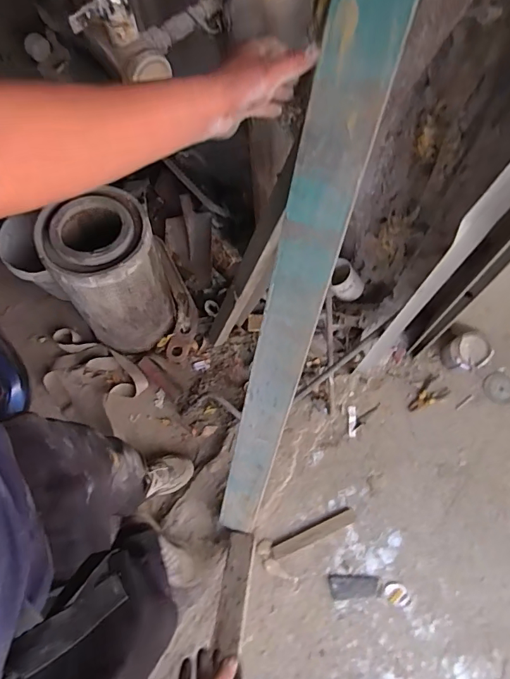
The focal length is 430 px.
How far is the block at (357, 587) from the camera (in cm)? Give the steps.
Edge pixels: (328, 584), (380, 584)
True size ~ 14.9 cm
Size in pixels = 380 - 328 = 52 px
Depth = focal length * true size / size in pixels = 430 * 14.9 / 52 = 123.2 cm
